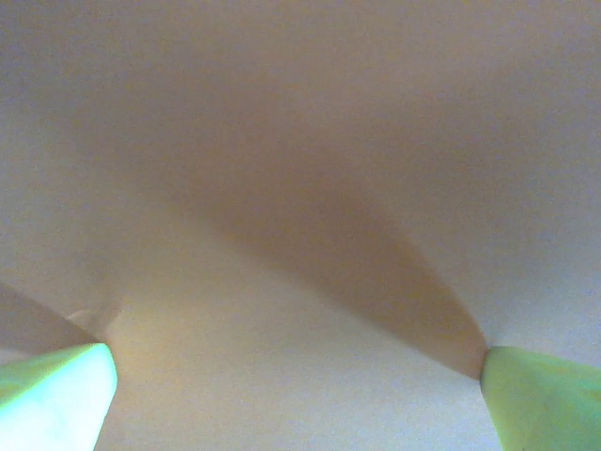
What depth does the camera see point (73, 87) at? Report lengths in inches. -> 2.8 in.
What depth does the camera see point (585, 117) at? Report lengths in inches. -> 2.9 in.
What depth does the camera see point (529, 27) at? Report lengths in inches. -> 2.7 in.
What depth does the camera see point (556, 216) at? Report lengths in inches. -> 3.1 in.
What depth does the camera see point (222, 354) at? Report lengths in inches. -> 3.7 in.
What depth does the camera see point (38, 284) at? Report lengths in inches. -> 3.4 in.
